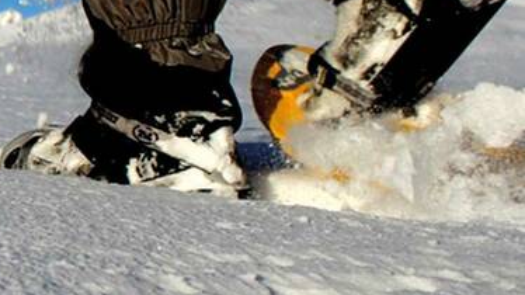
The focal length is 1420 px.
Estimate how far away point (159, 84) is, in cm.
160.8
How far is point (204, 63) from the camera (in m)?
1.61
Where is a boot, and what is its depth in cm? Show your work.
Pixel: (136, 152)
Edges: (7, 143), (235, 158)
Apparent span = √((235 − 7)² + (158 − 143)²) = 228 px
True span ≈ 25.9 cm
Distance = focal length × true span ÷ apparent span = 1420 × 25.9 ÷ 228 = 161.3 cm
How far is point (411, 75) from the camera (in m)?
1.66
